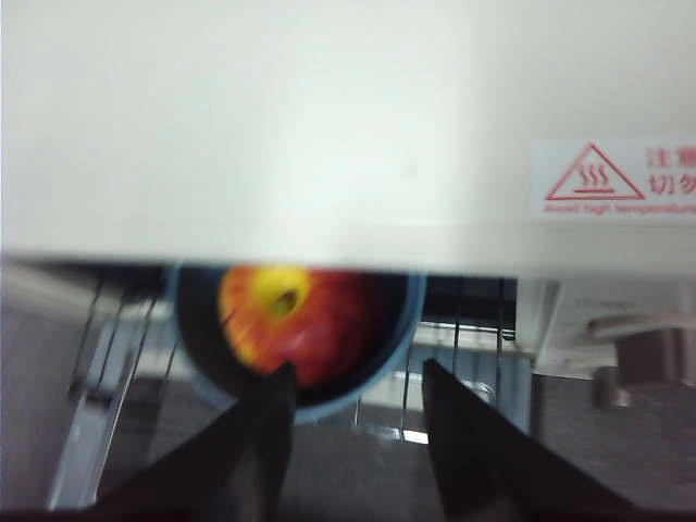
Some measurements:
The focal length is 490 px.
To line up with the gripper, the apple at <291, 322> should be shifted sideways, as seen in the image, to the right.
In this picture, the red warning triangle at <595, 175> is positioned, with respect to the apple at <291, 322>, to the right.
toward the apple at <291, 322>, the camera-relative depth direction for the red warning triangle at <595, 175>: farther
